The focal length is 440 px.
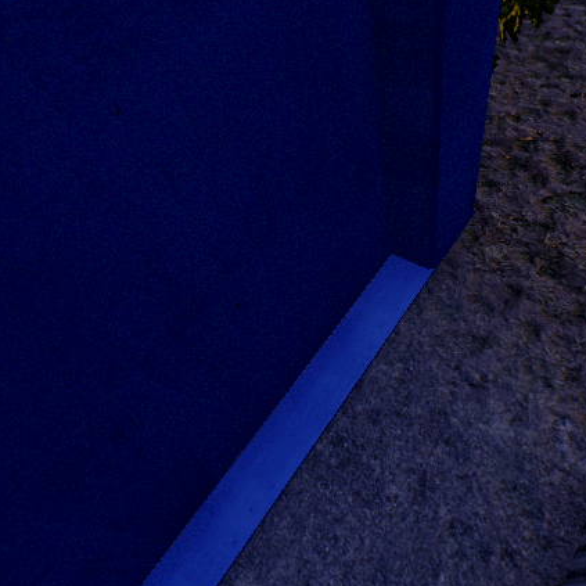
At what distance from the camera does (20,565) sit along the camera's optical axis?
2557 millimetres

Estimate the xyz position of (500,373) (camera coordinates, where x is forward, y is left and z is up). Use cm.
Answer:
(388, -189, -72)

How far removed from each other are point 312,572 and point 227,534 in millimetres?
743

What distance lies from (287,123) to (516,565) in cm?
343

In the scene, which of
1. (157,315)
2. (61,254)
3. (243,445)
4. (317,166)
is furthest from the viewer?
(243,445)

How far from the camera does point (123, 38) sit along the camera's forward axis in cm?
176

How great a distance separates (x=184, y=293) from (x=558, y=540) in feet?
10.4

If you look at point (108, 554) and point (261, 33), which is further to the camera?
point (108, 554)

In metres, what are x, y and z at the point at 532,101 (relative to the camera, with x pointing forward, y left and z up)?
(5.77, -3.32, 2.64)

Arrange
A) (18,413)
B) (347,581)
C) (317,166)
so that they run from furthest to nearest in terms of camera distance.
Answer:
(347,581), (317,166), (18,413)

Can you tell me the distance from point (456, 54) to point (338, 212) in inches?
55.0

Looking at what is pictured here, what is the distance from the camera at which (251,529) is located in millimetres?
3663

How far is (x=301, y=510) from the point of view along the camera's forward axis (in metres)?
3.69

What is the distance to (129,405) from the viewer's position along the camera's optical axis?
267cm

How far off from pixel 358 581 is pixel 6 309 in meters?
3.00

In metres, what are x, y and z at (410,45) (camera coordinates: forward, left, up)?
(2.81, -0.78, 1.63)

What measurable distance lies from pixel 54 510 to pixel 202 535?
1.51m

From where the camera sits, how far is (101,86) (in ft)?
5.84

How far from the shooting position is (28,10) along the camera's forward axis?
151 cm

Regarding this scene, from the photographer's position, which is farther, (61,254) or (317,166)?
(317,166)

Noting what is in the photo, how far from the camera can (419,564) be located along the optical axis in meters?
3.27

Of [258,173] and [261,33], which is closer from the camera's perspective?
[261,33]

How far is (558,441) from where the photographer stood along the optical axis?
346 cm
